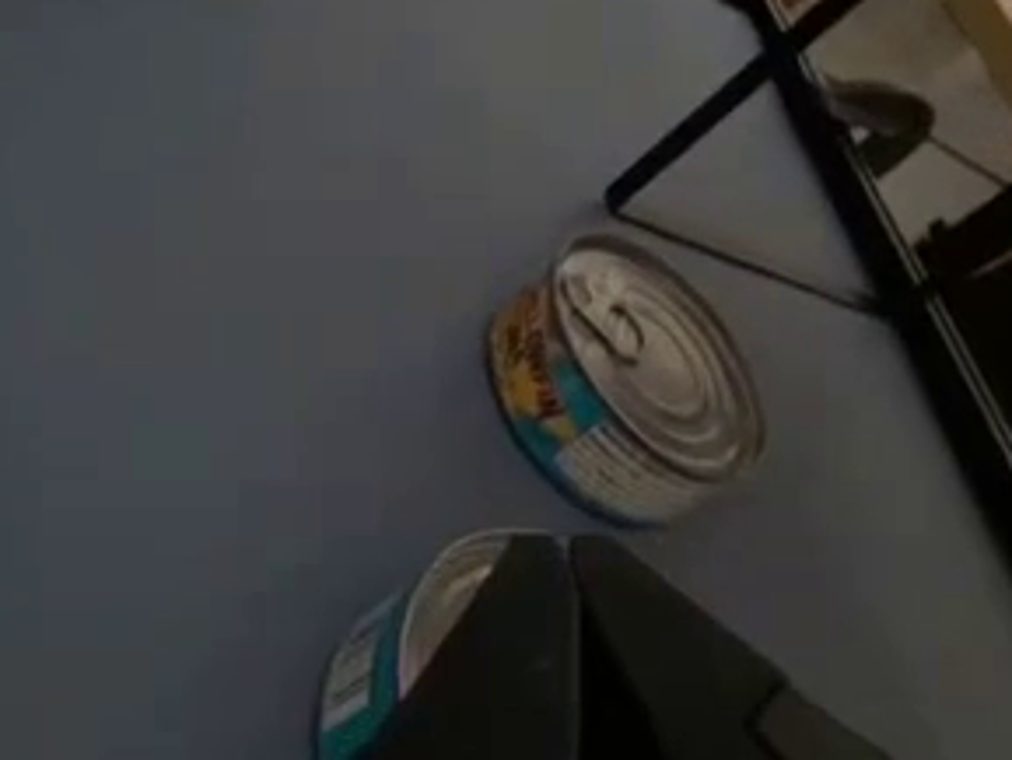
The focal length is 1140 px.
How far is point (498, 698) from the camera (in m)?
0.071
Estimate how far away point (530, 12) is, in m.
0.482
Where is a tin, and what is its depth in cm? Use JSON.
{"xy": [618, 365], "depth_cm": 31.7}
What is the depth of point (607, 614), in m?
0.086
